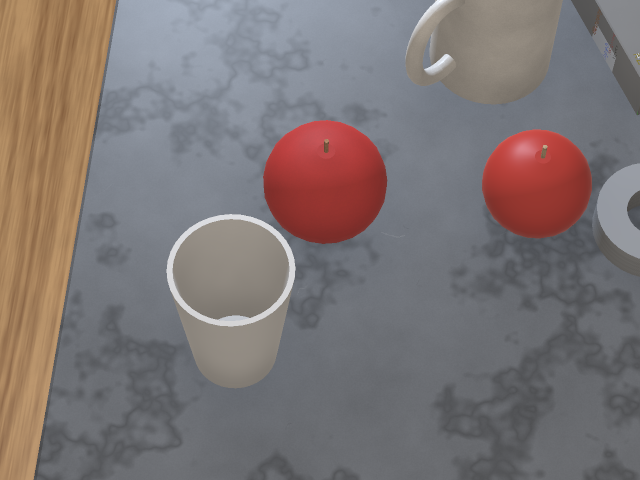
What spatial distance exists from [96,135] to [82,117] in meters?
0.866

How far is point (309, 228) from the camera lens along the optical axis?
3.288ft

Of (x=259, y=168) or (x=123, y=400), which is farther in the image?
(x=259, y=168)

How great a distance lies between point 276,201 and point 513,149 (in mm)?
135

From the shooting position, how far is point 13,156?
6.246 ft

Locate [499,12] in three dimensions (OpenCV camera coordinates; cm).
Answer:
(10.0, -12.7, 101.3)

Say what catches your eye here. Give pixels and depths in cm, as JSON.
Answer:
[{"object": "mug", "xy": [485, 47], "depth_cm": 104.3}]

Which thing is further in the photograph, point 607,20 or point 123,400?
point 607,20

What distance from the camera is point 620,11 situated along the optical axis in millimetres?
1088

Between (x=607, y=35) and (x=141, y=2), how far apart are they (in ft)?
0.938

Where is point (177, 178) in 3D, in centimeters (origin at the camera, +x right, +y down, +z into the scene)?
(-8.3, -3.6, 106.1)

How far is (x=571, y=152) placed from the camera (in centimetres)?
101.1

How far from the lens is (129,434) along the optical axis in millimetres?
979

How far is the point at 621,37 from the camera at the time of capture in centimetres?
107.9

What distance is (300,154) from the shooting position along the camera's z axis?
39.23 inches

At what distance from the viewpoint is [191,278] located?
3.155 feet

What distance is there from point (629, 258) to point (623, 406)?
0.282 ft
